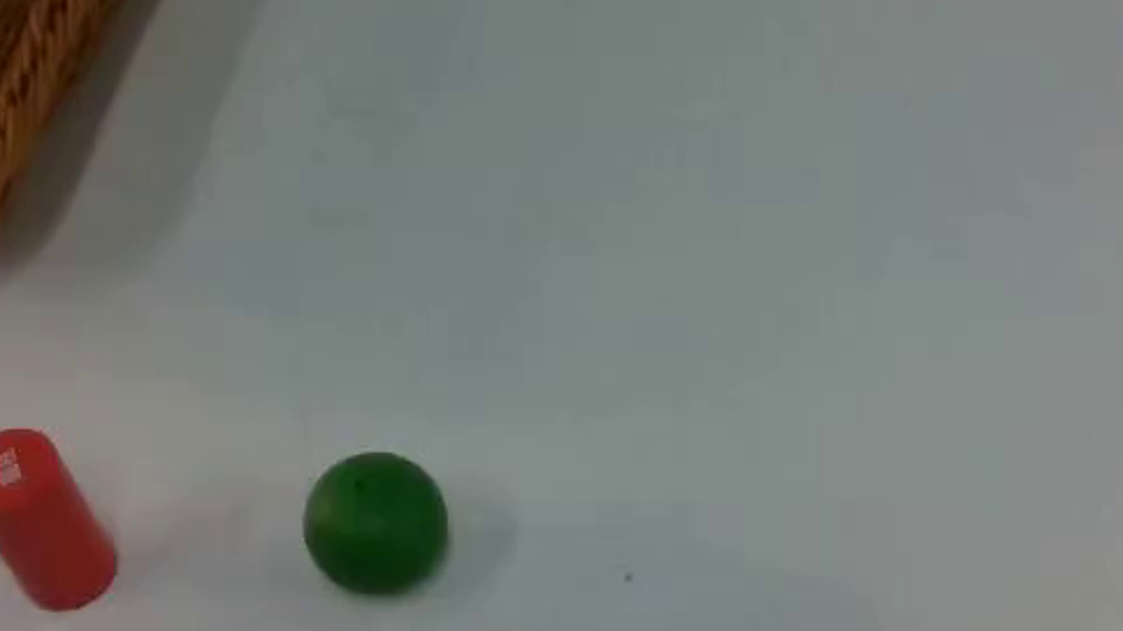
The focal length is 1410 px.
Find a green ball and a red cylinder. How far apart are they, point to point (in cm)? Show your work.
Green ball: at (377, 520), depth ≈ 41.6 cm
Red cylinder: at (38, 516), depth ≈ 40.5 cm
Difference in the image plane ≈ 9.4 cm
Depth difference = 41.6 - 40.5 = 1.1 cm
Straight-line distance = √(difference in the image plane² + depth difference²) = √(9.4² + 1.1²) = 9.5 cm
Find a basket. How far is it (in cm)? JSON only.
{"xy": [17, 142], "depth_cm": 52.8}
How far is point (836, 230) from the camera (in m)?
0.542
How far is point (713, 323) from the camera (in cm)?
51.3
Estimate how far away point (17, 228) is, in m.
0.550
